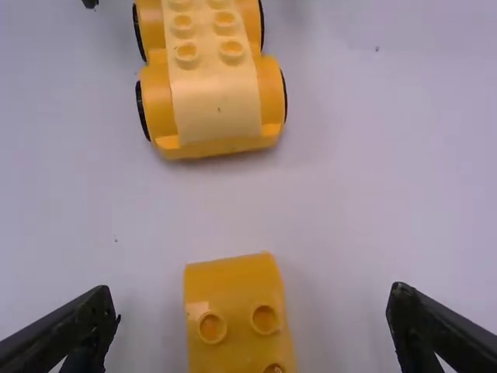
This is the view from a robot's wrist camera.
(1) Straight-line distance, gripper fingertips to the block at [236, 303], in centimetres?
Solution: approximately 0.5 centimetres
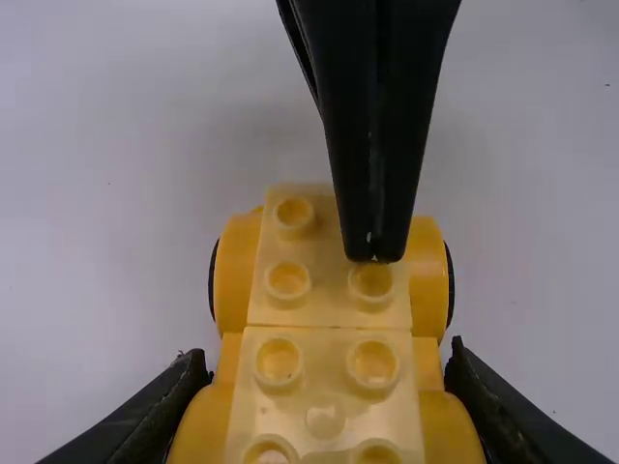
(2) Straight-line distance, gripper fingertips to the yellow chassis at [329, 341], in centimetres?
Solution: approximately 3.2 centimetres
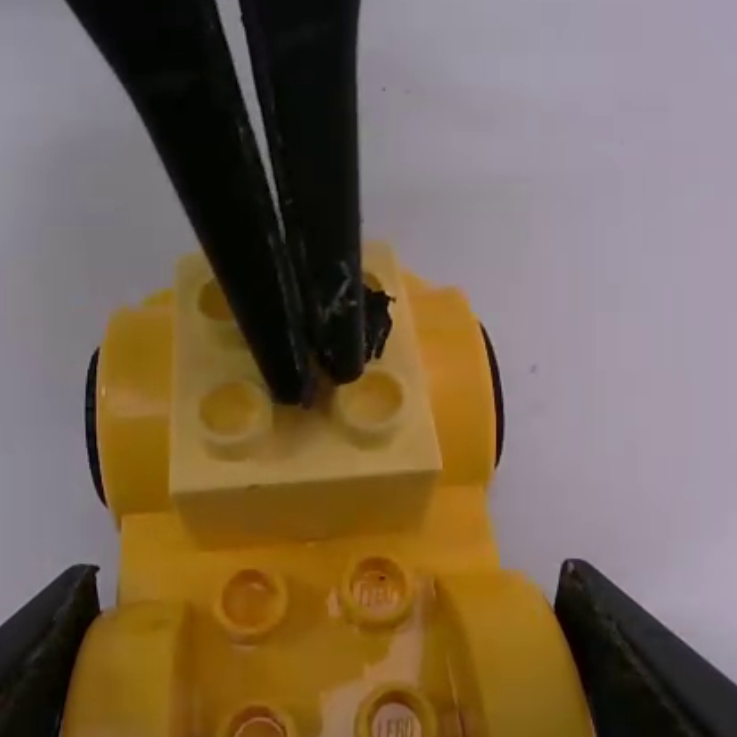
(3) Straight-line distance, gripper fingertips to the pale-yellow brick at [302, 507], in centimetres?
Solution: approximately 1.8 centimetres
